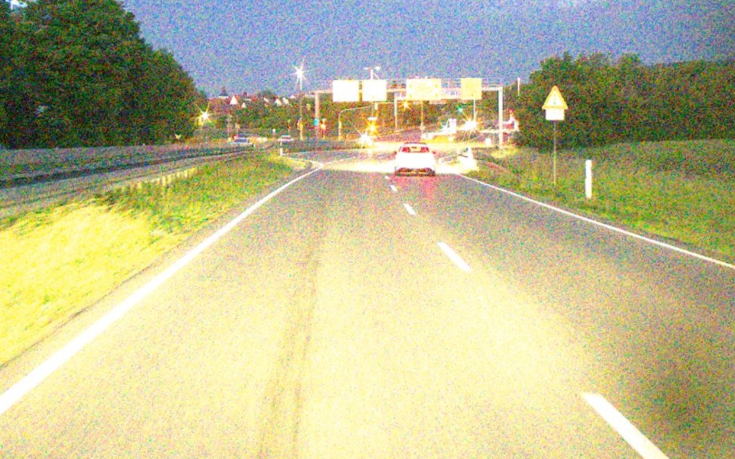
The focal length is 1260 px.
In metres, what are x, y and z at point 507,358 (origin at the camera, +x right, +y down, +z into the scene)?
(1.01, 0.88, 9.13)

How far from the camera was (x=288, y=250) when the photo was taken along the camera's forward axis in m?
17.5

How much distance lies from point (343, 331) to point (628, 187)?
85.7ft

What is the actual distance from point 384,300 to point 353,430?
18.0 ft

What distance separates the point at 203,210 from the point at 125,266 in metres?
10.9

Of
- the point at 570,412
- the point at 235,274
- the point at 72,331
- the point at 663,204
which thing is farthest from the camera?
the point at 663,204

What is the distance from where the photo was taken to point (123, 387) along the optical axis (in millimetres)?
7896

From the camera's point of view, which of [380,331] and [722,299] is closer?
[380,331]

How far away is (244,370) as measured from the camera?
852 cm

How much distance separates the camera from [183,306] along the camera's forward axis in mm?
11876

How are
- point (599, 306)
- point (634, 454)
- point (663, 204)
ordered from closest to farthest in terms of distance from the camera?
point (634, 454) < point (599, 306) < point (663, 204)

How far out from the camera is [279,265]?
614 inches

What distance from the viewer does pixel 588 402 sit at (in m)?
7.59

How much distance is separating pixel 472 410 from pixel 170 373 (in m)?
2.18

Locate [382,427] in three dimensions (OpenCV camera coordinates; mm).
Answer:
(83, 1022, 6909)

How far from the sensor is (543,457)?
20.6 feet

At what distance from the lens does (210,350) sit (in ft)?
30.3

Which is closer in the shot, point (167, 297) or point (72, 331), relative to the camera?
point (72, 331)

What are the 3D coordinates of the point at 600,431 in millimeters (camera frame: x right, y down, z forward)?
(1257, 1033, 6871)

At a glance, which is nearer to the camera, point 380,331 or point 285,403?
point 285,403

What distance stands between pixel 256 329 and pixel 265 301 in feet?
5.98

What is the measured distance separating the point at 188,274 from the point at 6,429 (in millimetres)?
7753

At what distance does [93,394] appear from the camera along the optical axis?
7666 millimetres
